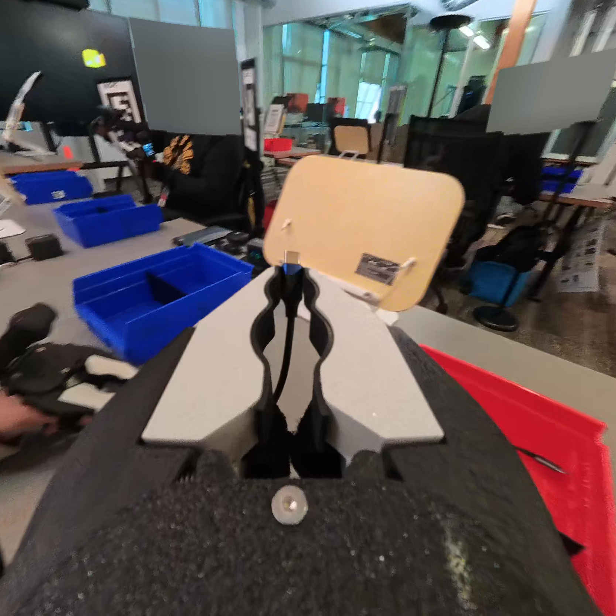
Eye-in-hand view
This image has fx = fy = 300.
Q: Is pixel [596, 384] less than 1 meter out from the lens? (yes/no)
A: Yes
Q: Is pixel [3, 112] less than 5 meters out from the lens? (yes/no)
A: Yes
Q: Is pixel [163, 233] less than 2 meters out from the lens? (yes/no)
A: Yes
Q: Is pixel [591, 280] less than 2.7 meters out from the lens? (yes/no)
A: Yes
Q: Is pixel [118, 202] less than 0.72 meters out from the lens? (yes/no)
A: No
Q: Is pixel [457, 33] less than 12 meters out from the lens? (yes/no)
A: Yes
